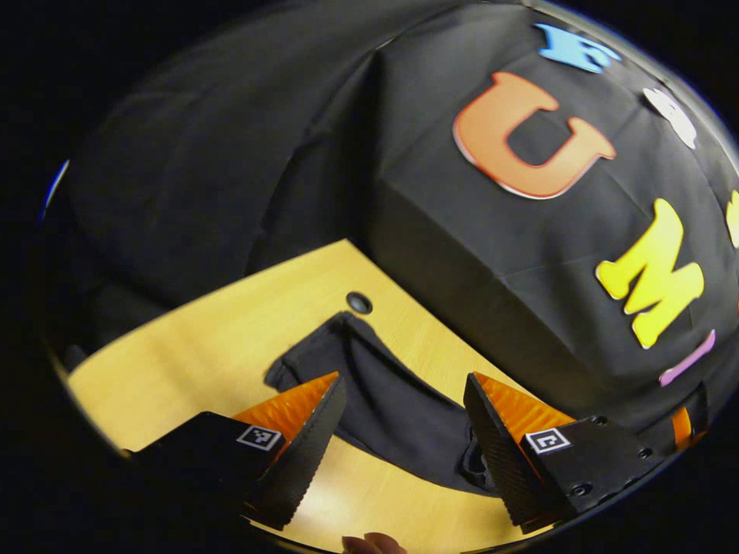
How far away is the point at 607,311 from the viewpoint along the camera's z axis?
13.04 inches

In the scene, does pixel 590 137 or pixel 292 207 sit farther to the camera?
pixel 292 207

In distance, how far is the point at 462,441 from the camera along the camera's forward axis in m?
0.337

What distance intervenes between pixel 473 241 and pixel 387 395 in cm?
35.3

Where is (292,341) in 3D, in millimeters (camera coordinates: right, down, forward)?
(-128, 116, 374)

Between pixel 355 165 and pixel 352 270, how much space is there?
28.5cm

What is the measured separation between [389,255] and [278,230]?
1.119 ft

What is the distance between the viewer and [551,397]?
474mm

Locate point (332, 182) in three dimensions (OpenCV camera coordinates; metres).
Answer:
(-0.092, -0.242, 0.523)

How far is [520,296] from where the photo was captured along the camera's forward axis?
419 millimetres

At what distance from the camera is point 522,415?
0.243 ft

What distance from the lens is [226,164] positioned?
458mm

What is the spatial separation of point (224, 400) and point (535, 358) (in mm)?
618

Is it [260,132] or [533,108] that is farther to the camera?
[260,132]

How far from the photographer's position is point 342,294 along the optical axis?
53.1 centimetres

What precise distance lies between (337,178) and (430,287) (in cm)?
34.9

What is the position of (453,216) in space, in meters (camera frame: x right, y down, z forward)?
(0.155, -0.132, 0.434)

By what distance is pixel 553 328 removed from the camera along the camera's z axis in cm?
40.4

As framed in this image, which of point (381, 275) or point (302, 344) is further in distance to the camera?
point (381, 275)

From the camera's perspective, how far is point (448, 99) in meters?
0.340

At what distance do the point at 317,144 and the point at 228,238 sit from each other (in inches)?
15.38
